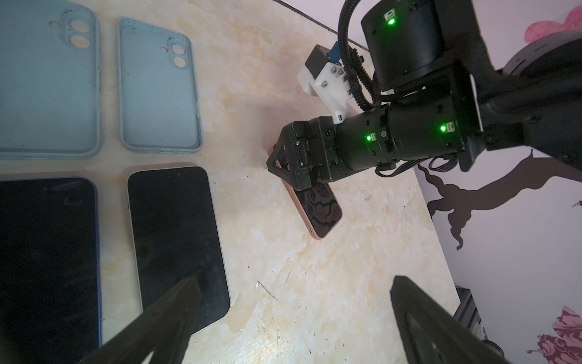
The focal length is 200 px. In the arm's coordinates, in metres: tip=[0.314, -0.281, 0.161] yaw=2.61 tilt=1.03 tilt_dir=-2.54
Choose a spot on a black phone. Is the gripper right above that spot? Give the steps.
Black phone: at (176, 241)
Going straight down, the gripper lands at: (209, 281)
Error right in the picture ≈ -0.035 m
Error up in the picture ≈ 0.033 m
Picture right, in the arm's axes = (cos(yaw), sin(yaw)) = (cos(2.61), sin(2.61)) = (-0.862, 0.507)
Picture up, in the arm's axes = (-sin(yaw), cos(yaw)) = (-0.507, -0.862)
Move = error right × picture right + error up × picture up = -0.035 × (-0.862, 0.507) + 0.033 × (-0.507, -0.862) = (0.013, -0.046) m
New position = tip + move = (0.314, -0.281) + (0.013, -0.046) = (0.327, -0.327) m
Distance to move = √(0.013² + (-0.046)²) = 0.048 m
Lined up (within 0.02 m)? 0.048 ≥ 0.02, so no
